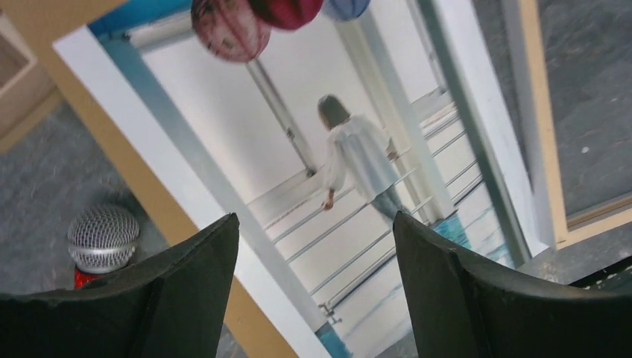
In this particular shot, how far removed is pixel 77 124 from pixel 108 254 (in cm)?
11.1

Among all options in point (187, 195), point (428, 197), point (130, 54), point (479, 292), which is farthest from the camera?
point (428, 197)

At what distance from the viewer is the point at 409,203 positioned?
0.312 m

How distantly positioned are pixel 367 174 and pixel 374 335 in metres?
0.181

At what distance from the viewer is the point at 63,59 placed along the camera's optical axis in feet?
0.753

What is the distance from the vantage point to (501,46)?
29.7 cm

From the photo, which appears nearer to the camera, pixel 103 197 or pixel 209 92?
pixel 209 92

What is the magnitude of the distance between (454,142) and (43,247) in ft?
1.267

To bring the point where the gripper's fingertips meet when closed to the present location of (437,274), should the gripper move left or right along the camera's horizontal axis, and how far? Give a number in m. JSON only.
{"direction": "right", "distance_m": 0.037}

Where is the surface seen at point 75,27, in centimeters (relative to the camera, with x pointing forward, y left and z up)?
(22.6, 17.4, 10.8)

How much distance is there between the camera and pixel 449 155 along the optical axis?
30.5cm

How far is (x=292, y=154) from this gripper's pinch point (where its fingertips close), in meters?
0.138

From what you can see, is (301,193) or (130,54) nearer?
(130,54)

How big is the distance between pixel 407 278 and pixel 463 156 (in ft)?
0.710

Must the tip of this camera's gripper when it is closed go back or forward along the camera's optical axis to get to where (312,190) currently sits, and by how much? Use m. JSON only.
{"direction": "forward", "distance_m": 0.142}

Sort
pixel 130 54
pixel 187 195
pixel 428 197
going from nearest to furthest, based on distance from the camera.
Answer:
pixel 130 54 → pixel 187 195 → pixel 428 197

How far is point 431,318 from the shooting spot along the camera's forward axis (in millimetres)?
101

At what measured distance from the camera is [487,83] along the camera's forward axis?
293mm

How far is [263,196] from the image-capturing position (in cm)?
28.5

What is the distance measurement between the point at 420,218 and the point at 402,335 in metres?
0.140

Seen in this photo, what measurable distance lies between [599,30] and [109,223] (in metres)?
0.470

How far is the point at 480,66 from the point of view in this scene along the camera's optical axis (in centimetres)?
28.8

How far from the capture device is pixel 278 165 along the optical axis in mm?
280

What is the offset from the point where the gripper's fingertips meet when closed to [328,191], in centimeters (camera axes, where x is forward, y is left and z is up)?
(14.5, -0.8, 0.8)

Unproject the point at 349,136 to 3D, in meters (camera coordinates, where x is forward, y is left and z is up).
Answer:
(0.284, -0.025, 0.038)

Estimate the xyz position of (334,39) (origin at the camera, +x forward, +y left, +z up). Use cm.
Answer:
(25.9, -1.0, 11.3)

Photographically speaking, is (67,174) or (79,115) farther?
(67,174)
